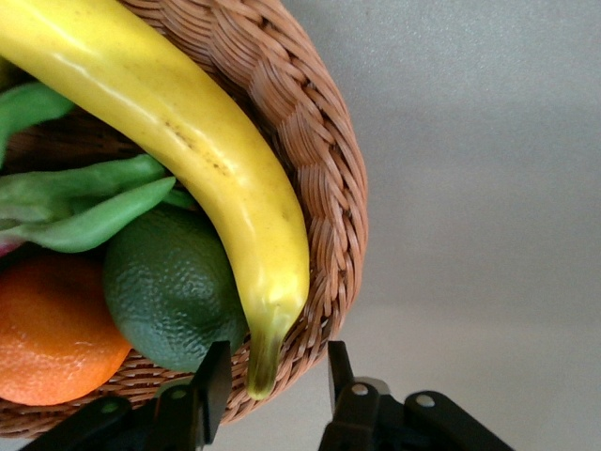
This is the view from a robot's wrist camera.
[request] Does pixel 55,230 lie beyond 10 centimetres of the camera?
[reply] Yes.
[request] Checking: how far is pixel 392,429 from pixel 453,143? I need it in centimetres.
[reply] Just about 15.7 centimetres.
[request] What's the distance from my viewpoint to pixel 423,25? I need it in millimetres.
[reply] It's about 179 millimetres away.
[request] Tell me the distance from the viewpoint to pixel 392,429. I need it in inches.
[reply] Roughly 4.1 inches from the viewpoint.
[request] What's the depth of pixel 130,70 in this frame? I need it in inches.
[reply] Somewhere near 4.9 inches.
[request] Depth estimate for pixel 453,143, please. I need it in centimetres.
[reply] About 20.4 centimetres.
